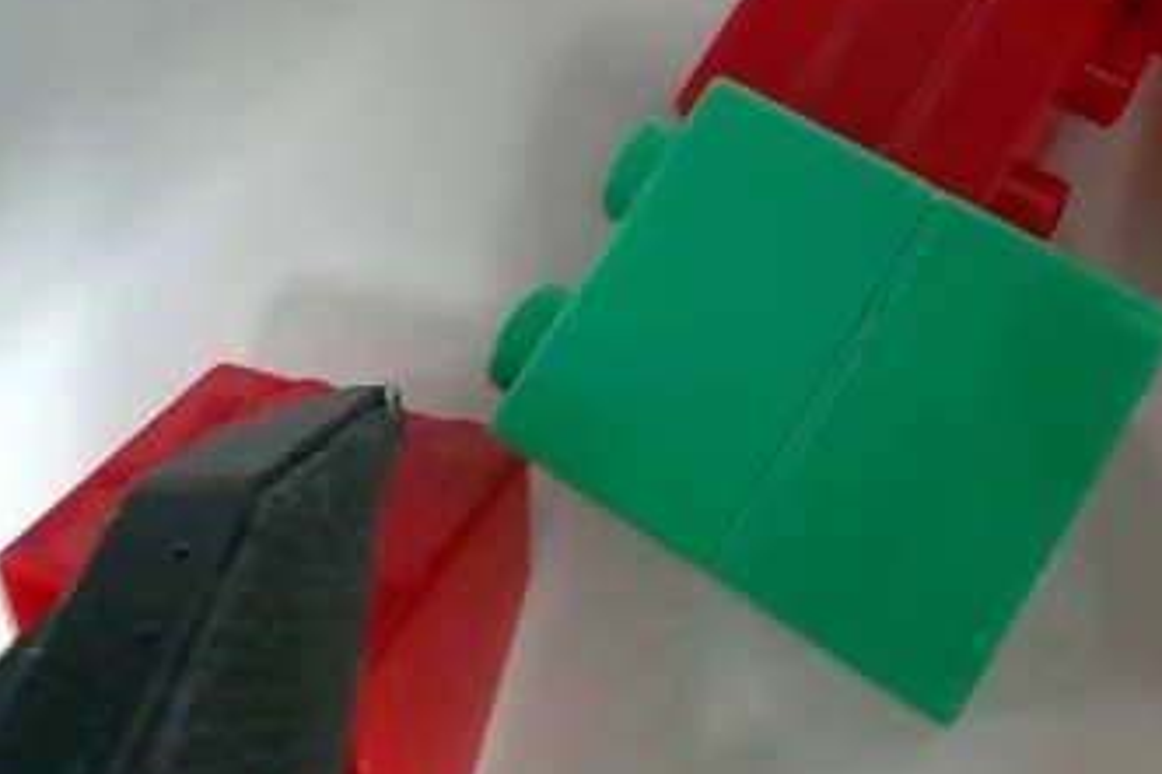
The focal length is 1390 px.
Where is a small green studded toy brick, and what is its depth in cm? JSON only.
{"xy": [838, 383], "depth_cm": 9.7}
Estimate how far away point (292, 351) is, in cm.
12.8
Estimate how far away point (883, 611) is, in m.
0.09
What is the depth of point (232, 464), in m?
0.08
